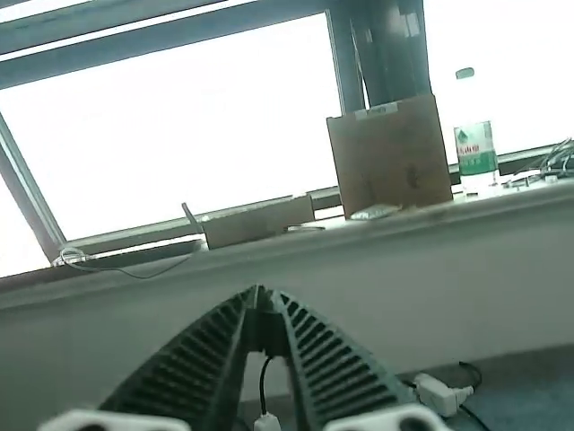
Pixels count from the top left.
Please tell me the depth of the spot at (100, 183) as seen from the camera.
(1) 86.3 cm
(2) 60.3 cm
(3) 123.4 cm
1
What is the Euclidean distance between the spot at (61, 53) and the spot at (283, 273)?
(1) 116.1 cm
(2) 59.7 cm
2
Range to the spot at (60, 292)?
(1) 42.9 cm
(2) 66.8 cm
2
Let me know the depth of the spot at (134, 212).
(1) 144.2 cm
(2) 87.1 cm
2
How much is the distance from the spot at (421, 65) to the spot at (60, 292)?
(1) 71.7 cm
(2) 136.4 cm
1
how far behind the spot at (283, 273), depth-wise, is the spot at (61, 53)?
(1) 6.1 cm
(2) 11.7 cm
2
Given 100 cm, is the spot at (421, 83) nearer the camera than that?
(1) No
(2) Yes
2
